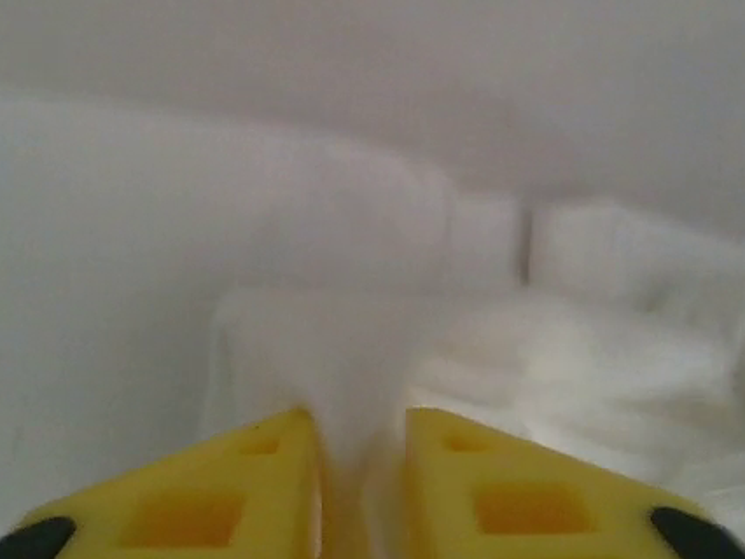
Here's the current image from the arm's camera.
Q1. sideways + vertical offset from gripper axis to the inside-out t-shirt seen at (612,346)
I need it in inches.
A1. right: 2.6 in, down: 1.7 in

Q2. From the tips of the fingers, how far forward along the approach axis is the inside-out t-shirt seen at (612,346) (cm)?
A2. 7.6 cm

